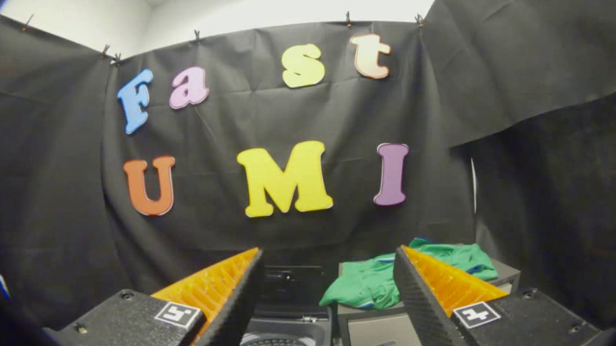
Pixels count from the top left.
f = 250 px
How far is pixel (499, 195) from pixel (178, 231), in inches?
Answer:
54.8 in
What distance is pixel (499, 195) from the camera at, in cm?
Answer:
75.5 cm
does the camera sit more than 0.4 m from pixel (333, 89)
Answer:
yes
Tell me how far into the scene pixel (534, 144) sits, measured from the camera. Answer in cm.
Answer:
53.9 cm
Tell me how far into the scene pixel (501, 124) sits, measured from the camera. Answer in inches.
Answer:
24.1 in
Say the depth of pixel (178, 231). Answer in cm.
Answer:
106.1 cm
